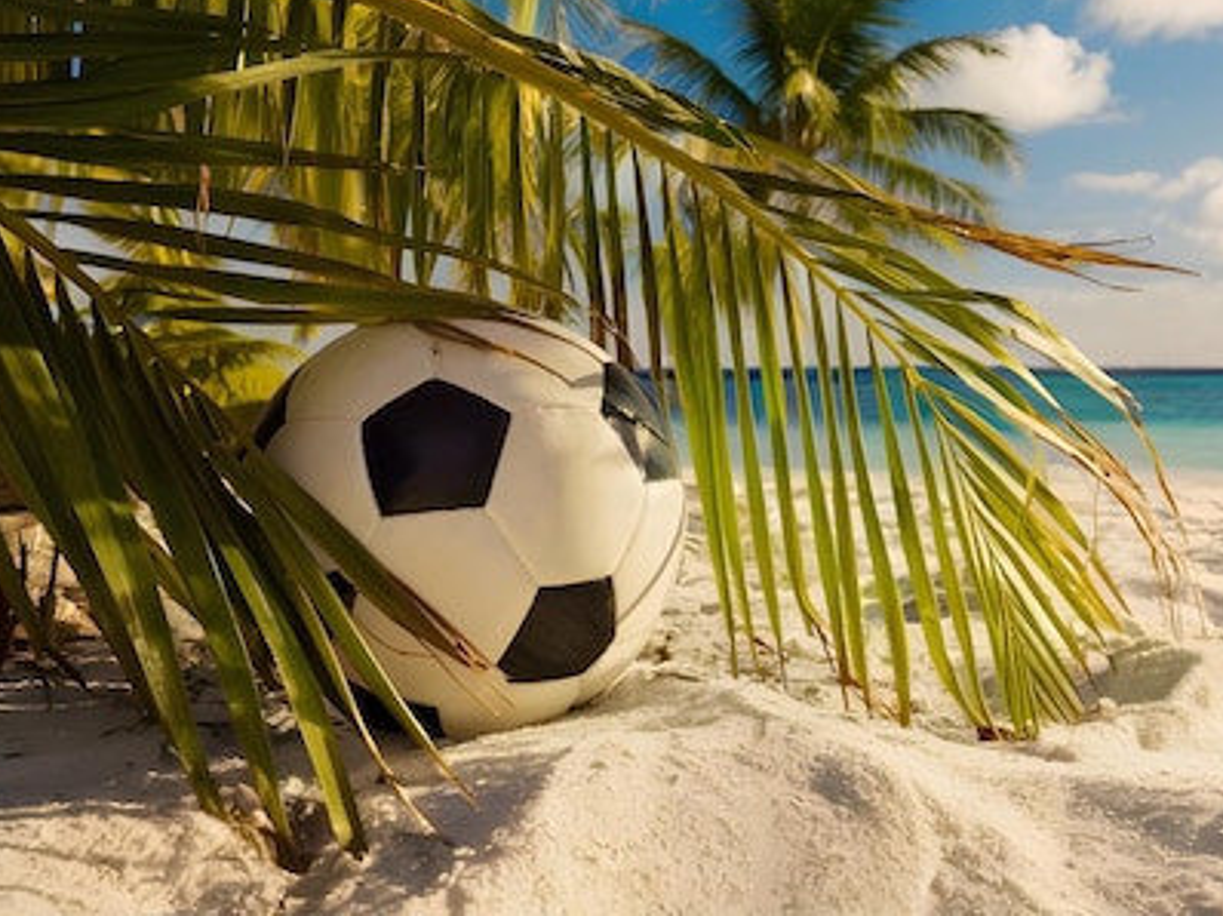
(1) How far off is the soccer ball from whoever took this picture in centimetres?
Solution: 67.6 cm.
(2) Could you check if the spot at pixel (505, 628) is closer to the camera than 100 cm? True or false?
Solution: True
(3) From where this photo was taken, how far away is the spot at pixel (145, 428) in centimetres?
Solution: Around 58.4 cm.
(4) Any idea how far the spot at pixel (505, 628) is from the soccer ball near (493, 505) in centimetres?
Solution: Somewhere around 6.1 cm.
